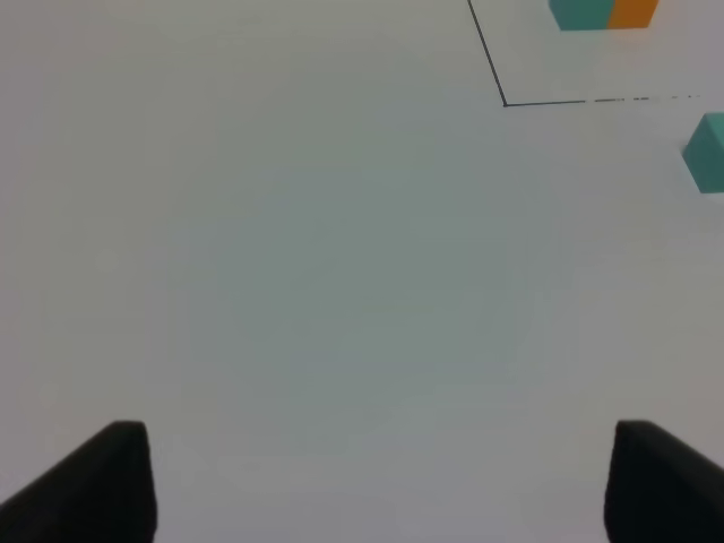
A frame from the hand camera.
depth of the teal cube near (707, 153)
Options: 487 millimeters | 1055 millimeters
487 millimeters
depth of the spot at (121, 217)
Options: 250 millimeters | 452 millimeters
452 millimeters
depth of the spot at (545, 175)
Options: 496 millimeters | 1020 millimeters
496 millimeters
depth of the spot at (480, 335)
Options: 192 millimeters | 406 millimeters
406 millimeters
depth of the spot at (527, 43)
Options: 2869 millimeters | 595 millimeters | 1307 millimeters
595 millimeters
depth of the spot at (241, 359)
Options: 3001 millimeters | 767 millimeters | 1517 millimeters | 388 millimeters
388 millimeters
